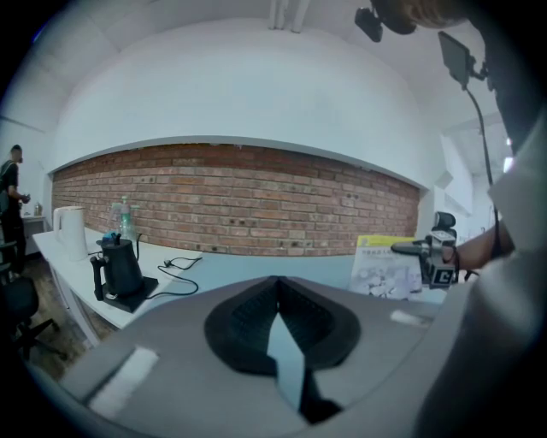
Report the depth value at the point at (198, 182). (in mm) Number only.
693
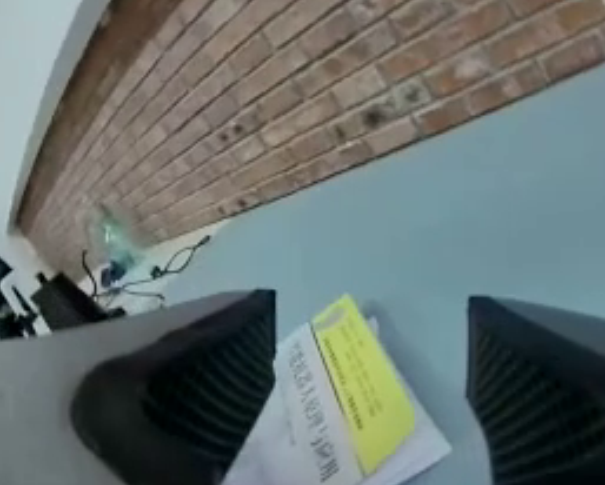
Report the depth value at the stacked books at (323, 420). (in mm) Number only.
272
